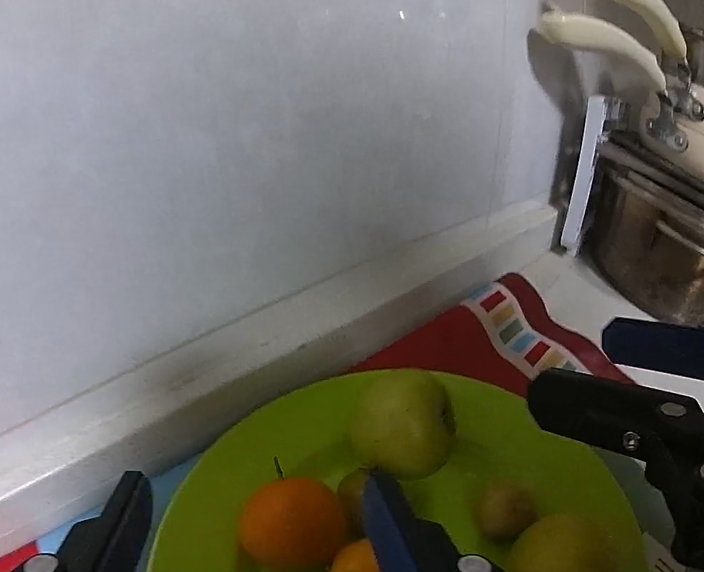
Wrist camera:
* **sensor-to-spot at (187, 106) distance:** 143 millimeters
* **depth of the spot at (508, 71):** 281 millimeters
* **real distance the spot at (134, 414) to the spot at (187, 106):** 129 millimeters
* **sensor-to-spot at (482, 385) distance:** 231 millimeters
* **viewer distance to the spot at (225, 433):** 200 millimeters
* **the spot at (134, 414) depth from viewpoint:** 168 millimeters
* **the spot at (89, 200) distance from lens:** 131 millimeters
